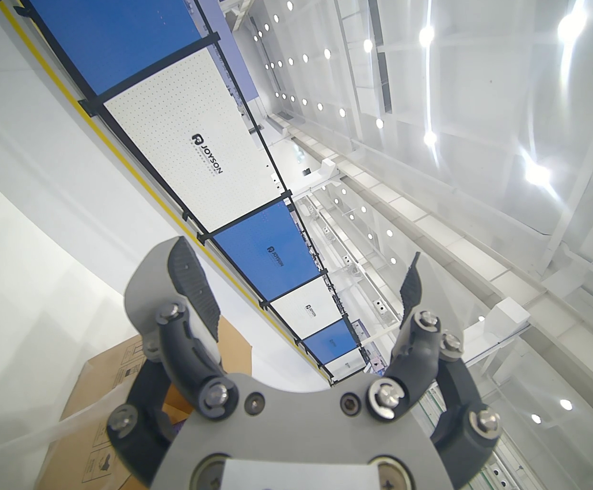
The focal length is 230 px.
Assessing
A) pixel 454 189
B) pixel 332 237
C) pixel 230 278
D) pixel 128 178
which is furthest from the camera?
pixel 332 237

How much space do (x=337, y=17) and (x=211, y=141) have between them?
491.21 inches

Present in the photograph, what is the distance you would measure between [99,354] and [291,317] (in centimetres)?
380.7

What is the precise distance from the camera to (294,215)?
2838 millimetres

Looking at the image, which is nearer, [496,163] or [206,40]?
[206,40]

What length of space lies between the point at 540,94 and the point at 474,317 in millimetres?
7585

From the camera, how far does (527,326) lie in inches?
251.30

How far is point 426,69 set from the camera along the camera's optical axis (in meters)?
7.539

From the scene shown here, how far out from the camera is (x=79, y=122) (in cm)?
154.2

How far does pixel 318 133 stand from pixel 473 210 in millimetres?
11041

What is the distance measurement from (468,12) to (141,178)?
9.284m

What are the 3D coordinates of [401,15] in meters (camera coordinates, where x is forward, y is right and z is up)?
(7.356, 3.724, 8.224)

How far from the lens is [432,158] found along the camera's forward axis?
931.6 centimetres

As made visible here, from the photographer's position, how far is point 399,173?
11.145 meters

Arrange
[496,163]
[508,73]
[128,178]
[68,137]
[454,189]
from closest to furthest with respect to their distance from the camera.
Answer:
[68,137] → [128,178] → [508,73] → [496,163] → [454,189]

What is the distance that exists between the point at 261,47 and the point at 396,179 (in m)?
13.229

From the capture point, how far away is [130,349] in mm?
361

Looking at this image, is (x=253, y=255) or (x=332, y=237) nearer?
(x=253, y=255)

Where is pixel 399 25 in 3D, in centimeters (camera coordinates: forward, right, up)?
(763.0, 373.6, 807.0)

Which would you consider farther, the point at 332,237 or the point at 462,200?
the point at 332,237

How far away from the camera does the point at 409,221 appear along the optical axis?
33.693ft

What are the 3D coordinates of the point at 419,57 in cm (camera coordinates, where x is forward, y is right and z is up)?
(767.9, 443.8, 680.2)

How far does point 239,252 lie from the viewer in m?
2.930
